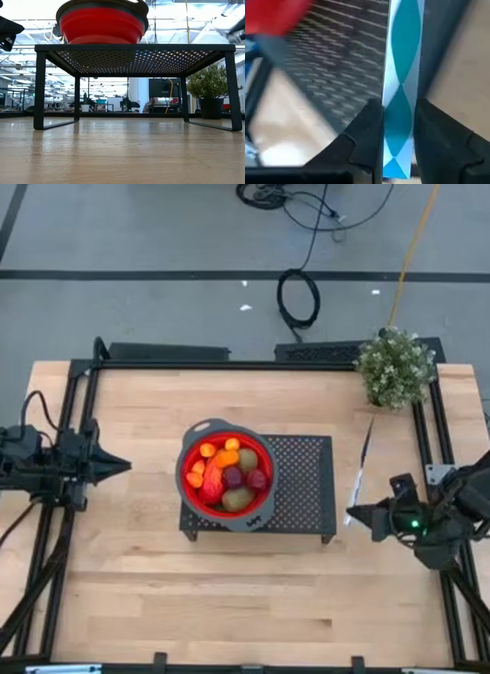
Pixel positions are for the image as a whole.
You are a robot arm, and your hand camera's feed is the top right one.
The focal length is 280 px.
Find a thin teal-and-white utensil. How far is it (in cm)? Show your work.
Location: (404, 17)
Opposite edges: (387, 40), (420, 42)
Span in pixels = √((420 − 387)² + (42 − 40)²) = 33 px
Physical span ≈ 1.1 cm
Depth = focal length × physical span ÷ span in pixels = 280 × 1.1 ÷ 33 = 9.3 cm
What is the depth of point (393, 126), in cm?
10.3
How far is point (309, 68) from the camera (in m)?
0.23
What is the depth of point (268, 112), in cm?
63.8
